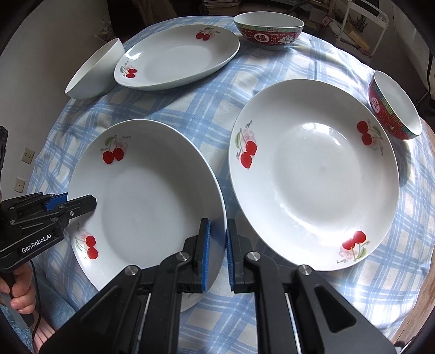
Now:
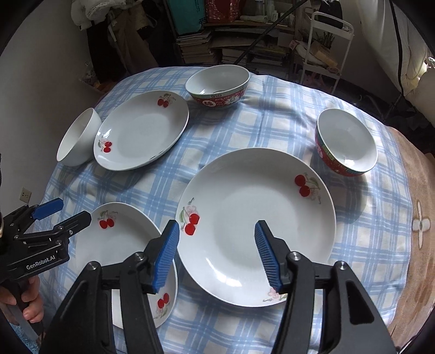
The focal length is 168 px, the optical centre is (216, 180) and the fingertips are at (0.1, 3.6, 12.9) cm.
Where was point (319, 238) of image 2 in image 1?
[383, 193]
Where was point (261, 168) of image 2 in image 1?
[325, 105]
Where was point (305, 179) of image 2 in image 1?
[368, 126]
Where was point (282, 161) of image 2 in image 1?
[346, 103]
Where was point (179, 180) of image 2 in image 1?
[229, 102]
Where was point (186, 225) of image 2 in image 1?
[242, 153]
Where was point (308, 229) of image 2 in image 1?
[371, 181]
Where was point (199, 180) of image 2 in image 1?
[260, 102]
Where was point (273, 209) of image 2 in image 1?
[337, 152]
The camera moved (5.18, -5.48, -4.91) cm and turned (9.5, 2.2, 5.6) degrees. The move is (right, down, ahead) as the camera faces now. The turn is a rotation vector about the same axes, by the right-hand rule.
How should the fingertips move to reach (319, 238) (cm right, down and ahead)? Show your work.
Same point in image 1: (383, 193)
Lens distortion: too large to triangulate
Estimated depth ≈ 16.4 cm
Right of the camera ≈ 12.2 cm
Down from the camera ≈ 6.9 cm
From the fingertips = (right, down, depth) - fingertips = (12.2, 6.9, 16.4) - (0.1, 3.6, 12.9) = (12.1, 3.3, 3.5) cm
Between the fingers? no
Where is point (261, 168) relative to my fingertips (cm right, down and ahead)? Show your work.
Same point in image 1: (325, 105)
Lens distortion: too large to triangulate
Estimated depth ≈ 21.3 cm
Right of the camera = (x - centre x) × depth / focal length = (261 - 216) × 21.3 / 168 = 5.7 cm
Down from the camera = (y - centre y) × depth / focal length = (168 - 180) × 21.3 / 168 = -1.5 cm
From the fingertips = (right, down, depth) - fingertips = (5.7, -1.5, 21.3) - (0.1, 3.6, 12.9) = (5.6, -5.1, 8.4) cm
Between the fingers? no
